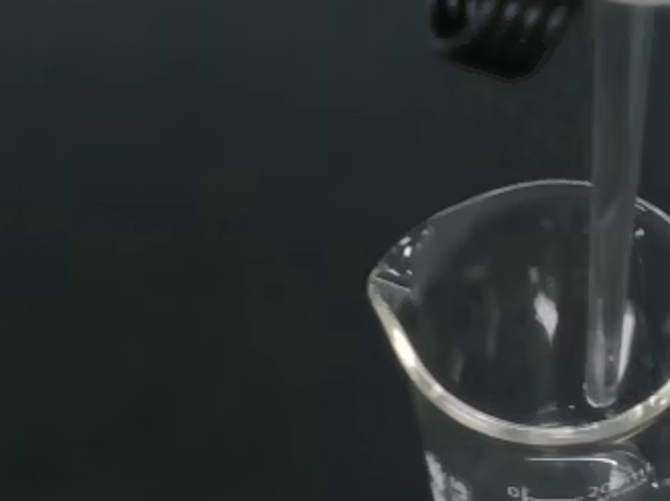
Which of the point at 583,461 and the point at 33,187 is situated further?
the point at 33,187

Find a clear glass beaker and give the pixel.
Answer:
(551, 410)

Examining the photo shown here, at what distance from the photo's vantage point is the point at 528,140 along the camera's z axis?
1.387 ft

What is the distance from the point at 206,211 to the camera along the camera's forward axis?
1.397 ft

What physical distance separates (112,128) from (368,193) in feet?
0.338

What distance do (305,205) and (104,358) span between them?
8.2cm

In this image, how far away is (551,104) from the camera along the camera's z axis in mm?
433

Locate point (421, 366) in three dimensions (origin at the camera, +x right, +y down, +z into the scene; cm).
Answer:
(1.7, 2.3, 24.8)

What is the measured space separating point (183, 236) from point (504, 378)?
152mm

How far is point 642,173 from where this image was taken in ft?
1.322

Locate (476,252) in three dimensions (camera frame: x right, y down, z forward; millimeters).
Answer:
(32, 0, 279)

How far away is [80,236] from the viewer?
427 mm

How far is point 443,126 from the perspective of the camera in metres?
0.435

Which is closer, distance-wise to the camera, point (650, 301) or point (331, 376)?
point (650, 301)

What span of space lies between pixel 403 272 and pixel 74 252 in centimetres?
18.0

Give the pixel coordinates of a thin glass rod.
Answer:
[616, 228]

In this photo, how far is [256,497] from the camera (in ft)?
1.141

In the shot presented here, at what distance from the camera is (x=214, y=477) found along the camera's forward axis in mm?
354

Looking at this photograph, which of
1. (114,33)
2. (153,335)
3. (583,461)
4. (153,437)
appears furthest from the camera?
(114,33)
